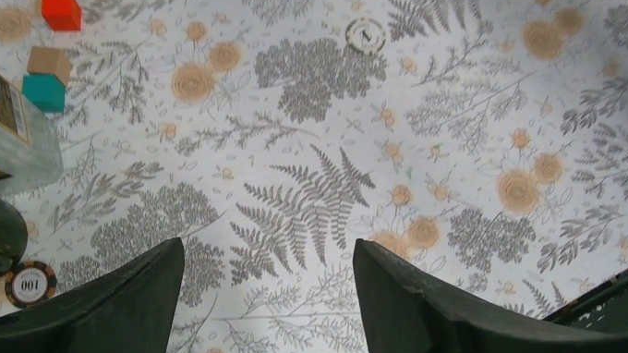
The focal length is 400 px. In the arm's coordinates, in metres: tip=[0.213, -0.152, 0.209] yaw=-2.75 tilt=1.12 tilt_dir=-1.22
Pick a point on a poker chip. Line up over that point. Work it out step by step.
Poker chip: at (30, 281)
Going straight down, the gripper lands at: (249, 275)
Error right in the picture ~ -0.181 m
Error up in the picture ~ -0.006 m
Picture right, in the arm's axes = (cos(yaw), sin(yaw)) = (cos(-2.75), sin(-2.75)) = (-0.924, -0.382)
Picture up, in the arm's axes = (-sin(yaw), cos(yaw)) = (0.382, -0.924)
Move = error right * picture right + error up * picture up = -0.181 * (-0.924, -0.382) + (-0.006) * (0.382, -0.924) = (0.165, 0.075) m
Target = tip + move = (0.213, -0.152) + (0.165, 0.075) = (0.378, -0.077) m
Distance to move = sqrt(0.165**2 + 0.075**2) = 0.181 m
Lined up already (within 0.02 m)? 0.181 >= 0.02, so no
